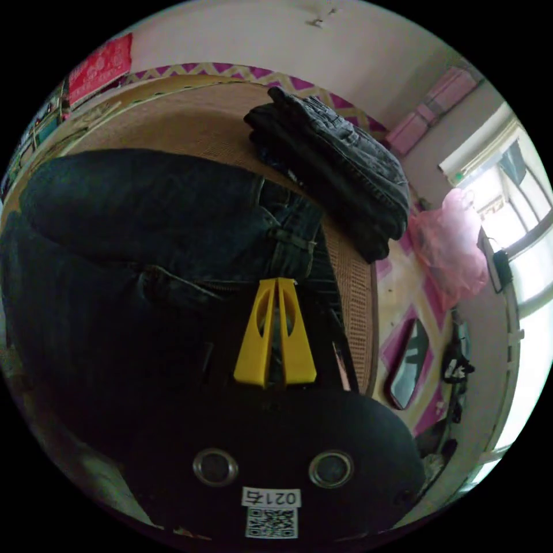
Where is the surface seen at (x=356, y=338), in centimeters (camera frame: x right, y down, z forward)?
(12.2, 8.8, 22.9)

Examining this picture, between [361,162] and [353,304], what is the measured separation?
255mm

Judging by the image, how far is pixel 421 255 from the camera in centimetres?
41.0

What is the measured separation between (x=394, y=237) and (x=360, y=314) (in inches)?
6.39

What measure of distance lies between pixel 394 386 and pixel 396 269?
262mm

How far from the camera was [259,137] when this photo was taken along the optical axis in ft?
0.842

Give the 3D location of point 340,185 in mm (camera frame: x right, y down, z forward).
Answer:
(110, -168, 247)

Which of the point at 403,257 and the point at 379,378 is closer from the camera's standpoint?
the point at 379,378

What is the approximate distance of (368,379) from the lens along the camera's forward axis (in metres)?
0.210

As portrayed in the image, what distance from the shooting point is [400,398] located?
0.688 feet

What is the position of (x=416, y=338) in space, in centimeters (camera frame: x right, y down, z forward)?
(31.1, 12.6, 27.6)

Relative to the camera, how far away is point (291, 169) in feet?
0.892

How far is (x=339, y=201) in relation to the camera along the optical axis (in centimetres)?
26.6

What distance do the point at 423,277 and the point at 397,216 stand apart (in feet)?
0.996

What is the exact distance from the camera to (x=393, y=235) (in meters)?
0.259

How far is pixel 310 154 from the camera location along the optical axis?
0.235 metres

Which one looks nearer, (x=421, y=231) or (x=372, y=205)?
(x=372, y=205)

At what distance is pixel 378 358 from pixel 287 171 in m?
0.375

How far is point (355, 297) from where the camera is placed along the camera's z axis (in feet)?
0.833

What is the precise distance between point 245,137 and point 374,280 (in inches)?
17.53
